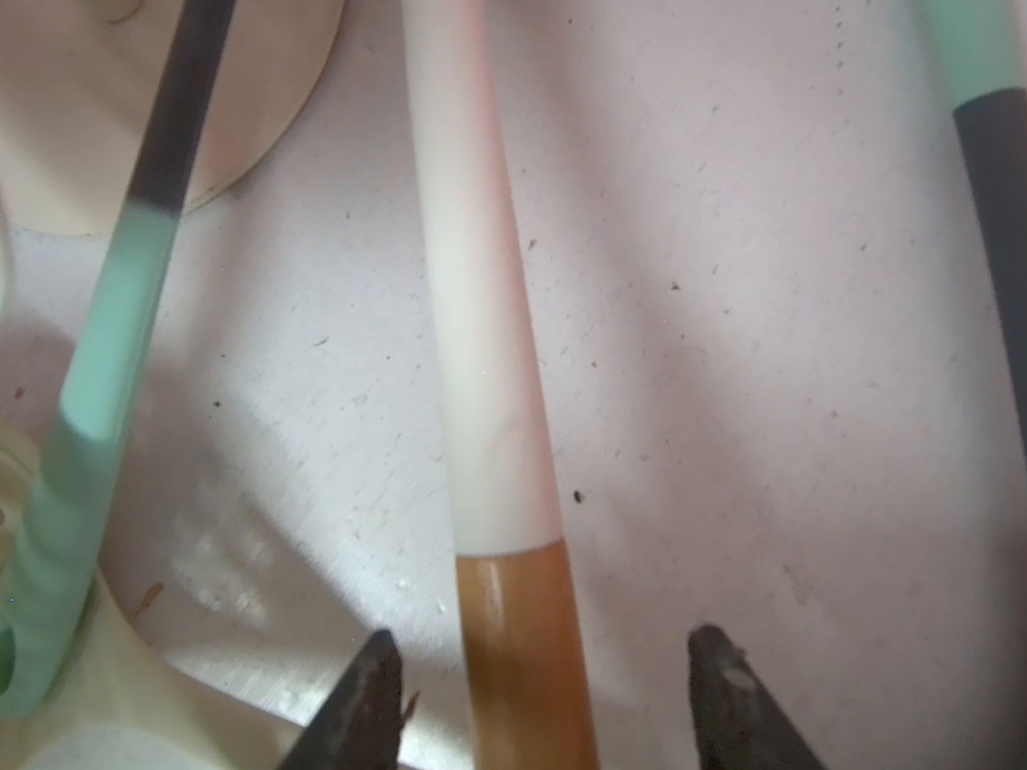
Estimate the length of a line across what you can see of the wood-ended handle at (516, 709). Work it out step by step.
Actual size ≈ 1.7 cm
Opposite edges: (472, 715), (590, 701)
Size in pixels = √((590 − 472)² + (715 − 701)²) = 119 px
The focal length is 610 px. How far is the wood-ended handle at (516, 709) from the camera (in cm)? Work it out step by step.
Depth = focal length × actual size ÷ size in pixels = 610 × 1.7 ÷ 119 = 8.7 cm
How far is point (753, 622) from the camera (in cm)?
13.4
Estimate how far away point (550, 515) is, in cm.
9.4
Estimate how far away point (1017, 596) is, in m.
0.125
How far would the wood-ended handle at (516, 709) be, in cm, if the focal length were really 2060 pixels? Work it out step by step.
Depth = focal length × actual size ÷ size in pixels = 2060 × 1.7 ÷ 119 = 29.4 cm
